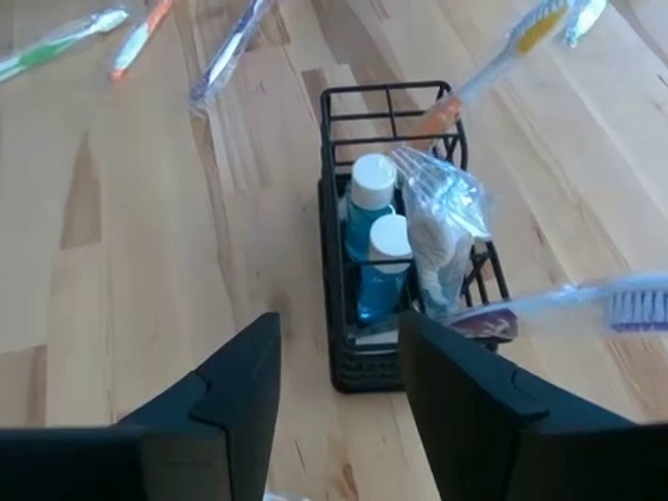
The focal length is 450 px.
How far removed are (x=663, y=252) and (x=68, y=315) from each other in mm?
412

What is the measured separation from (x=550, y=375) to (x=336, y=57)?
1.018ft

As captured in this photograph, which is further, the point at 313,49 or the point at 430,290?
the point at 313,49

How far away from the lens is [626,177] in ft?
1.159

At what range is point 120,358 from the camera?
0.281 metres

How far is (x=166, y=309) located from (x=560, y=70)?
1.259 feet

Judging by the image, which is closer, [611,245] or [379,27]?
[611,245]

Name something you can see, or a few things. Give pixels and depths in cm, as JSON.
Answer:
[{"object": "station", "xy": [398, 284], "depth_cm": 24.6}]

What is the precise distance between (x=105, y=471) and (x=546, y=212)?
13.90 inches

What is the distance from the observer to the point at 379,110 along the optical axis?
0.381 meters

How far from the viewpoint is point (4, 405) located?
0.870 feet

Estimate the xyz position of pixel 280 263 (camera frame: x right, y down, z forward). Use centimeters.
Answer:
(-3.8, 0.9, 31.4)

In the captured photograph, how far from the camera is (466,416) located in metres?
0.073

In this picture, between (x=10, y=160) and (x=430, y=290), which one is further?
(x=10, y=160)

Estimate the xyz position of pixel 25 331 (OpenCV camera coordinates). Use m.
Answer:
(-0.207, 0.055, 0.287)

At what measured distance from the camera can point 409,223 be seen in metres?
0.210

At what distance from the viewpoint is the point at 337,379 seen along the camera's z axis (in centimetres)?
27.0

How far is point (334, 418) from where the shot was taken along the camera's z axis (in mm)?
269
